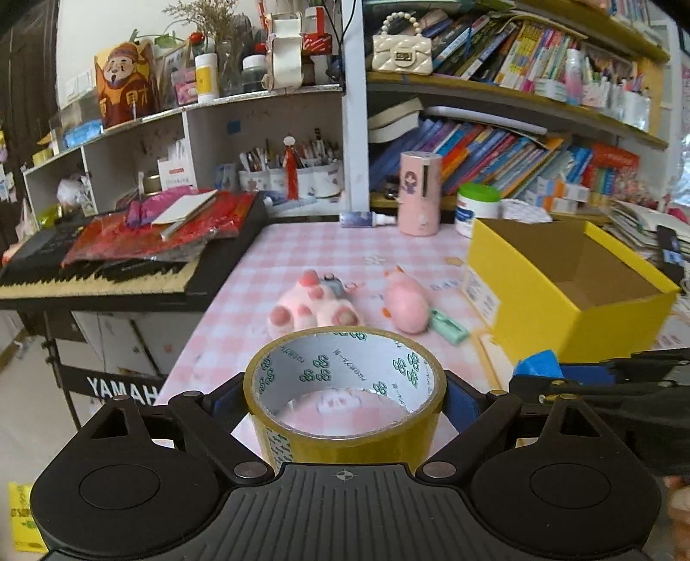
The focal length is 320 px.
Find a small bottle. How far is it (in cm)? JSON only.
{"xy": [367, 219], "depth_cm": 66.1}
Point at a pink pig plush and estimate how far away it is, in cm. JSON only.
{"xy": [405, 306], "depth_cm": 37.0}
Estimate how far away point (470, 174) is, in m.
0.710
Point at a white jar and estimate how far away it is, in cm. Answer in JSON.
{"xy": [479, 207], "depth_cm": 58.1}
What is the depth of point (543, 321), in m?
0.275
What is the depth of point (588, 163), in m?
0.656
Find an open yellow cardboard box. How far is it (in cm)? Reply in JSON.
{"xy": [604, 319], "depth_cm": 24.5}
